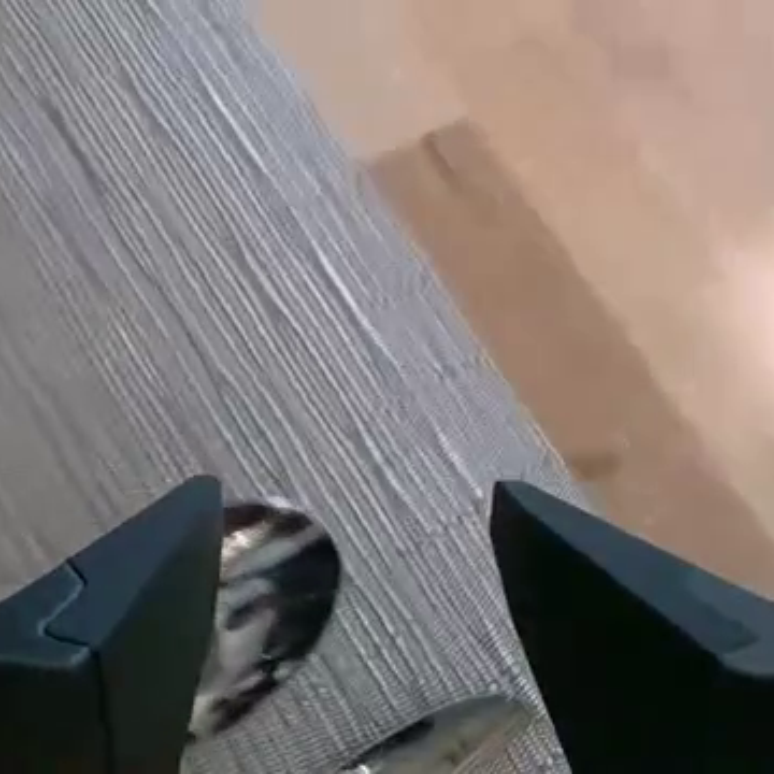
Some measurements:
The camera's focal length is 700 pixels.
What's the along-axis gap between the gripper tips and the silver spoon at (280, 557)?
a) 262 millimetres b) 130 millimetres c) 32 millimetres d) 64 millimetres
c
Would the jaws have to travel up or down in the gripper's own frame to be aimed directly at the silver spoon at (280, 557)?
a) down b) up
a
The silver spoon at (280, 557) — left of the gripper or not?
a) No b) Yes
b
